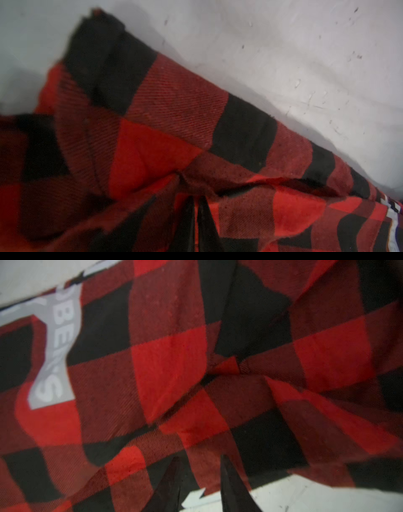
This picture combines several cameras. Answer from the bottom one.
**Question:** Looking at the image, how far left or right of the fingertips is the grey label at column 55, row 353? Reply in plain English.
**Answer:** Taken left-right from the claw, the grey label at column 55, row 353 is located 0.095 m left.

**Question:** How far in front of the end effector tip, along its axis, is the grey label at column 55, row 353? Reply in plain English.
**Answer:** The fingertips would draw level with the grey label at column 55, row 353 after a forward move of 0.032 m.

